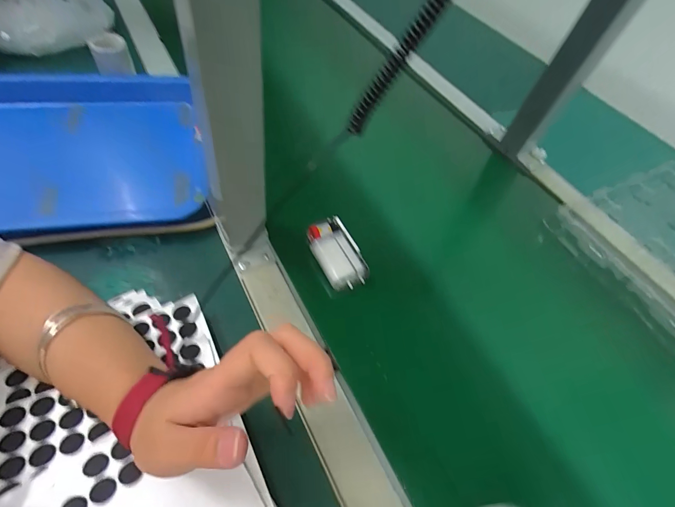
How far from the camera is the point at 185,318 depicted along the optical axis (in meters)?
0.305

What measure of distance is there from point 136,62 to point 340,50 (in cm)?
49.4

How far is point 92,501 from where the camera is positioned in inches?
8.62

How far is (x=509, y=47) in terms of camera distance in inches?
16.99

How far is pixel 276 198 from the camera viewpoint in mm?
443

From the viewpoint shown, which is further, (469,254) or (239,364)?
(469,254)

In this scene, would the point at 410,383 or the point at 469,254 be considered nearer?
the point at 469,254

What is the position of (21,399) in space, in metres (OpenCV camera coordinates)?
(-0.225, 0.104, 0.251)

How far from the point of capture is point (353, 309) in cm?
63.3

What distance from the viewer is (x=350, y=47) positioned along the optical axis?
0.492 ft

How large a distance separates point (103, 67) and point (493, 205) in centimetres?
62.5

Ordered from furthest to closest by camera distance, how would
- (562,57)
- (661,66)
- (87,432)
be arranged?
(661,66) → (562,57) → (87,432)

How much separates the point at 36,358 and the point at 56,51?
45.7 cm

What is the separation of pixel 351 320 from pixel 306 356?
18.46 inches

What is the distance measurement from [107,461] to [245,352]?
0.491 ft

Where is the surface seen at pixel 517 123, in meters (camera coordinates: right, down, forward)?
(0.272, -0.196, 0.534)

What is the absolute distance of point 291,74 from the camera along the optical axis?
0.193 metres

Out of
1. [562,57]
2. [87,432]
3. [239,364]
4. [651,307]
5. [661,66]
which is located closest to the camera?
[239,364]

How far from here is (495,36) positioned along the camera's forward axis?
40.0 cm

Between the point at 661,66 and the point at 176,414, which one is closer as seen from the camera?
the point at 176,414

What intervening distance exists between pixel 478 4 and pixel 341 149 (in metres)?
0.185

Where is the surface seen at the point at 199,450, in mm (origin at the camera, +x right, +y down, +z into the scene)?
(-64, 91, 164)

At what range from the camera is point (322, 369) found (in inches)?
7.05
